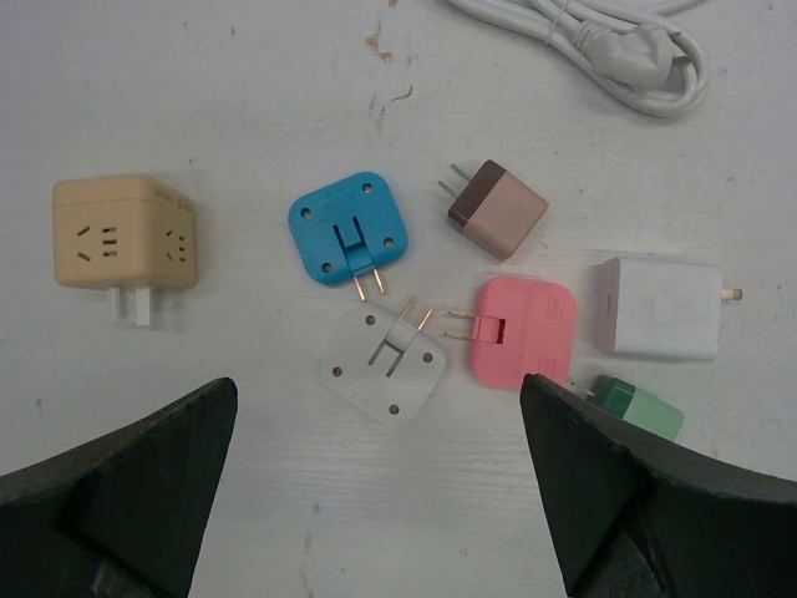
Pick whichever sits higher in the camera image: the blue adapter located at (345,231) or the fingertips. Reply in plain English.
In the camera image, the blue adapter located at (345,231) appears higher than the fingertips.

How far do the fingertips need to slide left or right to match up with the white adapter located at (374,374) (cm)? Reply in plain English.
The left/right gap between the gripper fingers and the white adapter located at (374,374) measures 1.0 centimetres to the left.

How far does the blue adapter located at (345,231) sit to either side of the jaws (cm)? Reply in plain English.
The lateral offset of the blue adapter located at (345,231) from the gripper fingertips is 2.7 centimetres to the left.

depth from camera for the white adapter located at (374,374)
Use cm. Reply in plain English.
The white adapter located at (374,374) lies at roughly 28.2 centimetres from the camera.

